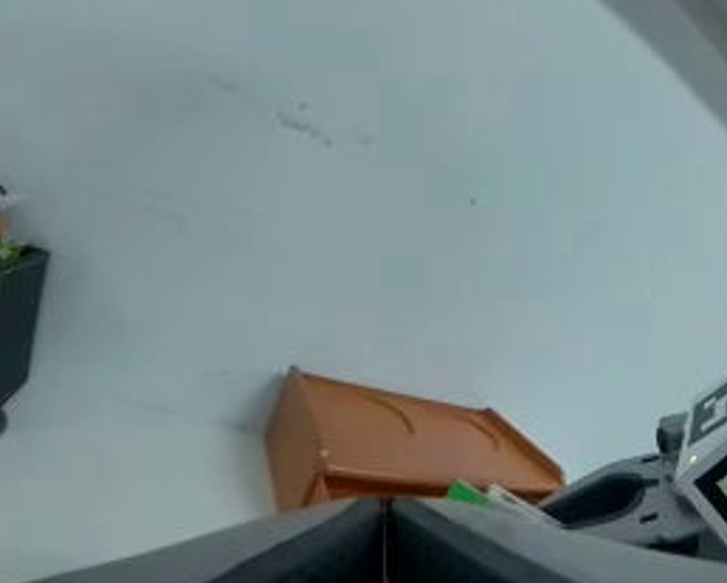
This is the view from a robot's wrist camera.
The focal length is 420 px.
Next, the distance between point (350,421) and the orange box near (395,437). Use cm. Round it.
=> 4 cm
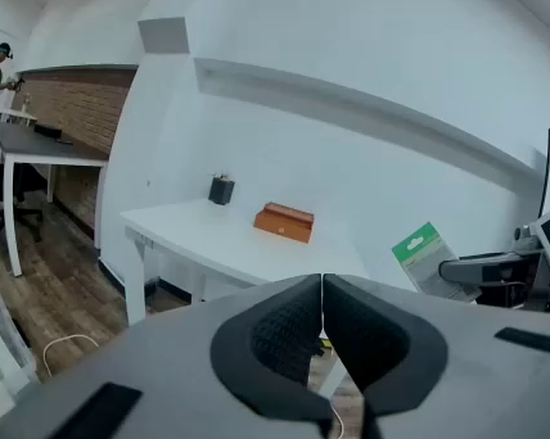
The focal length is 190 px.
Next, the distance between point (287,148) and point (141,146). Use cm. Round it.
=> 85 cm
